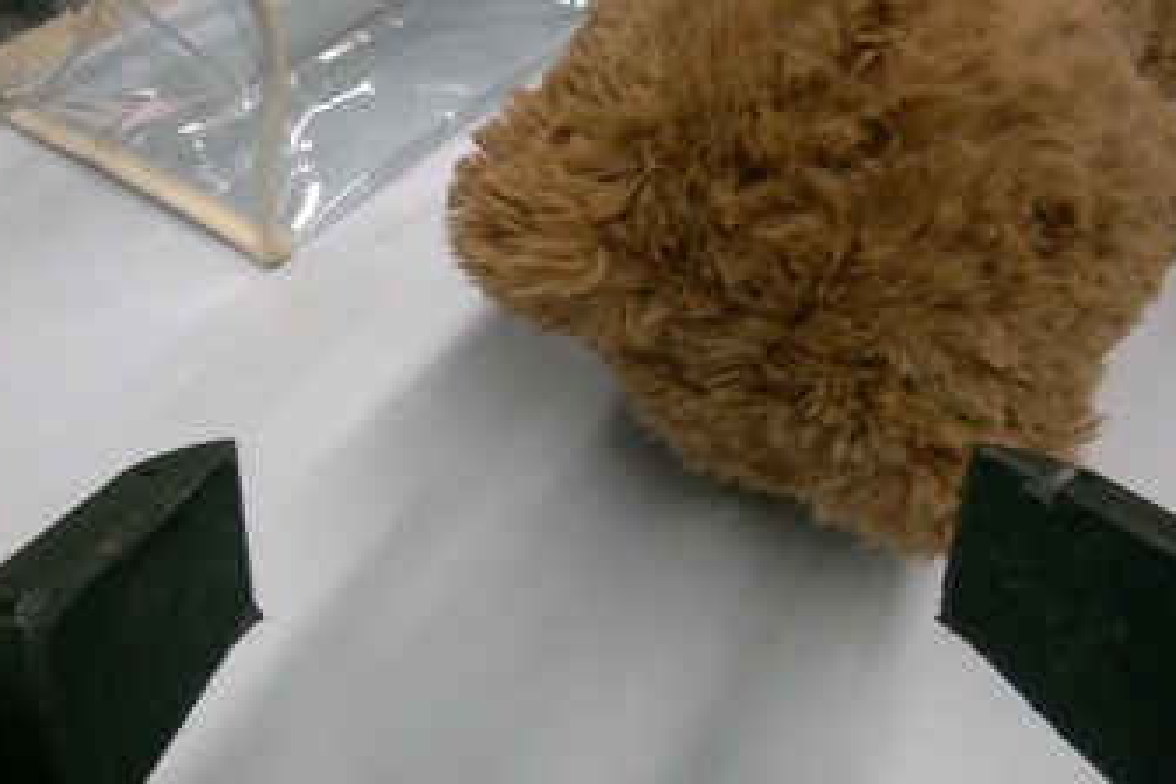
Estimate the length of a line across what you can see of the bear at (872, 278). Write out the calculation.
Physical size ≈ 13.3 cm
Edges: (470, 278), (1163, 278)
Size in the image = 1163 - 470 = 693 px
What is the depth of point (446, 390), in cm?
24.4
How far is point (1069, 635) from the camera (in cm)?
6.2
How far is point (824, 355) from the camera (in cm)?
14.1
